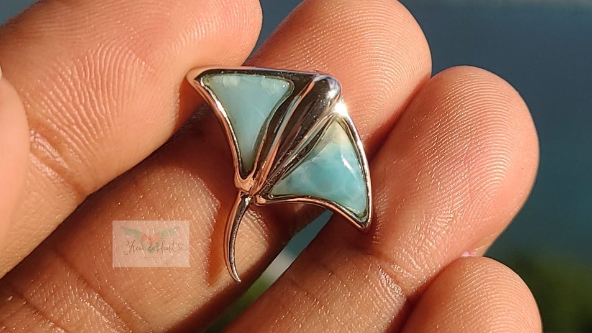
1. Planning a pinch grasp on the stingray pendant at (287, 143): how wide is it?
0.8 in
